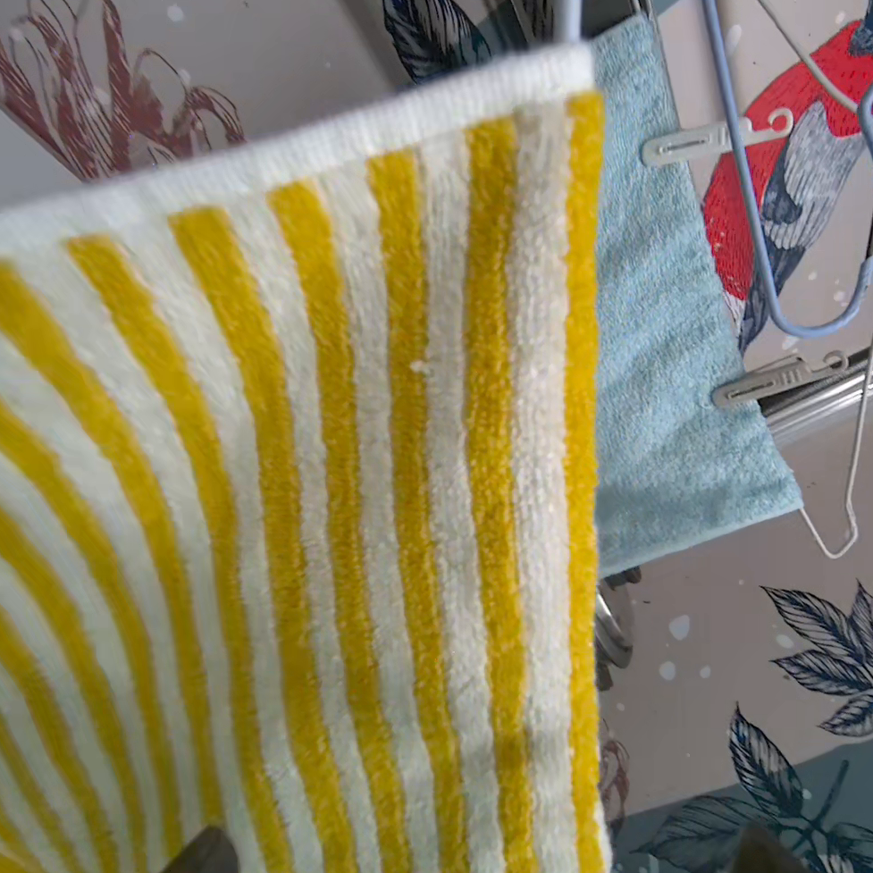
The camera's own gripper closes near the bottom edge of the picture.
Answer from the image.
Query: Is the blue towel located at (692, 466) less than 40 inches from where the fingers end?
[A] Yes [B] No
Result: A
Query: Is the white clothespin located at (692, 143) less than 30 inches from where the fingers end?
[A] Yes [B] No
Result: A
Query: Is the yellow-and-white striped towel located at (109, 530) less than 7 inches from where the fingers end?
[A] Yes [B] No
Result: A
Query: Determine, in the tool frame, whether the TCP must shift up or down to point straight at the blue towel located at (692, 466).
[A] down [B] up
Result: A
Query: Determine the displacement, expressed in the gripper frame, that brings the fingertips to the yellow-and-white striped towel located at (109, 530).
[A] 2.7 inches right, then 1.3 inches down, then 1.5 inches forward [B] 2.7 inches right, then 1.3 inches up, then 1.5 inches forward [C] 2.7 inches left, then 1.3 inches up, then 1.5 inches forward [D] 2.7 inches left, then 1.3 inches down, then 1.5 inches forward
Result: C
